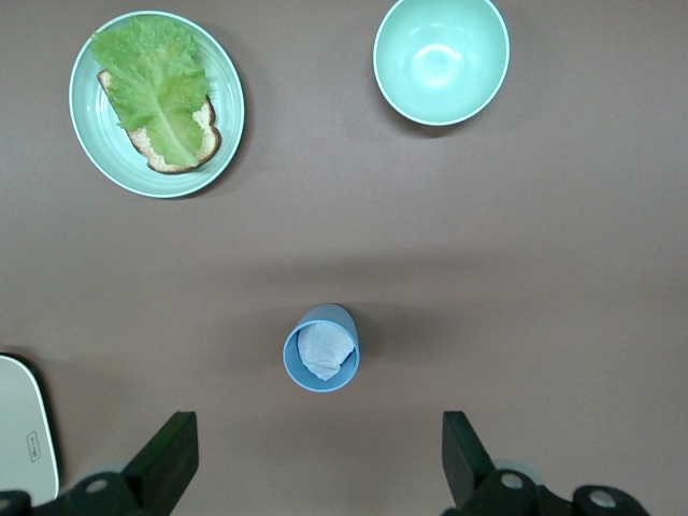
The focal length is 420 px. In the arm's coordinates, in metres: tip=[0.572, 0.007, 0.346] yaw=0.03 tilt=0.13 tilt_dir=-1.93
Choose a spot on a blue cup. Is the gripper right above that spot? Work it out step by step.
Blue cup: at (330, 314)
Going straight down, the gripper lands at: (353, 252)
Error right in the image ≈ -0.024 m
Error up in the image ≈ -0.056 m
Image right, in the arm's axes = (cos(yaw), sin(yaw)) = (cos(0.03), sin(0.03)) = (1.000, 0.030)
Image up, in the arm's axes = (-sin(yaw), cos(yaw)) = (-0.030, 1.000)
Move = error right · image right + error up · image up = -0.024 · (1.000, 0.030) + (-0.056) · (-0.030, 1.000) = (-0.022, -0.057) m
Goal = tip + move = (0.572, 0.007) + (-0.022, -0.057) = (0.550, -0.050) m
Length of the move = √((-0.022)² + (-0.057)²) = 0.061 m
Lined up (within 0.02 m)? 0.061 ≥ 0.02, so no
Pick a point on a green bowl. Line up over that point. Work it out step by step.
Green bowl: at (441, 53)
Going straight down, the gripper lands at: (353, 252)
Error right in the image ≈ 0.099 m
Error up in the image ≈ 0.222 m
Image right, in the arm's axes = (cos(yaw), sin(yaw)) = (cos(0.03), sin(0.03)) = (1.000, 0.030)
Image up, in the arm's axes = (-sin(yaw), cos(yaw)) = (-0.030, 1.000)
Move = error right · image right + error up · image up = 0.099 · (1.000, 0.030) + 0.222 · (-0.030, 1.000) = (0.092, 0.225) m
Goal = tip + move = (0.572, 0.007) + (0.092, 0.225) = (0.664, 0.232) m
Length of the move = √(0.092² + 0.225²) = 0.243 m
Lined up before the move (within 0.02 m)? 0.243 ≥ 0.02, so no
